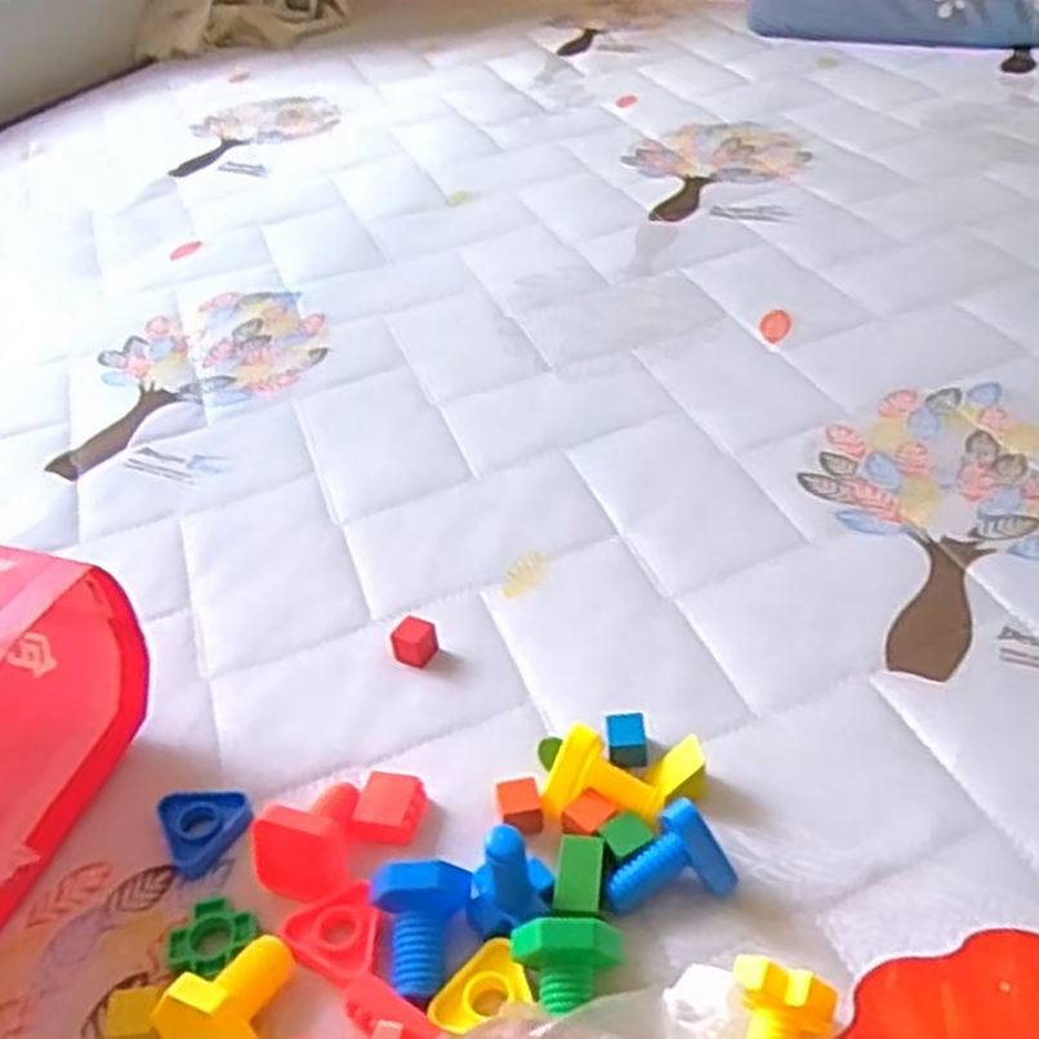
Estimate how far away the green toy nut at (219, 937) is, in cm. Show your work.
Edge pixels: (171, 974), (241, 909)
True size: about 4.4 cm
Apparent size = sqrt((241 - 171)^2 + (974 - 909)^2) = 96 px
Focal length: about 1030 px
Depth = focal length * true size / apparent size = 1030 * 4.4 / 96 = 47.2 cm
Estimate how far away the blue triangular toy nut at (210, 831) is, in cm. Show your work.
Edge pixels: (157, 817), (253, 817)
True size: about 4.8 cm
Apparent size = 253 - 157 = 96 px
Depth = focal length * true size / apparent size = 1030 * 4.8 / 96 = 51.5 cm
